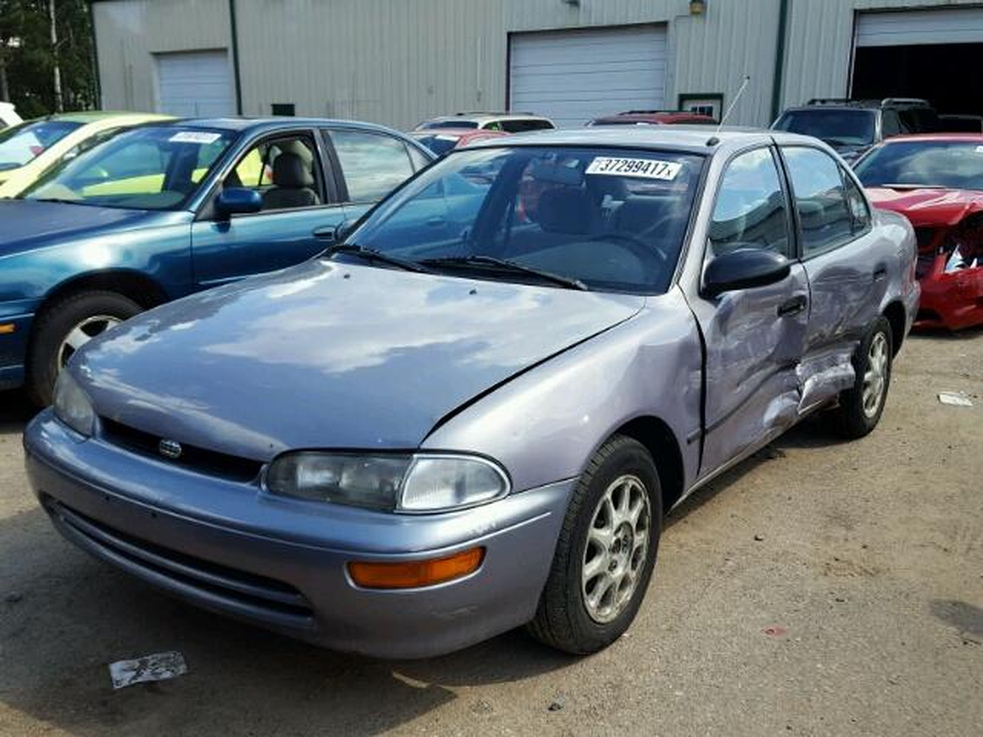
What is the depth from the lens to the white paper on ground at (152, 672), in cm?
287.3
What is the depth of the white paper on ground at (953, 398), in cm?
596.9
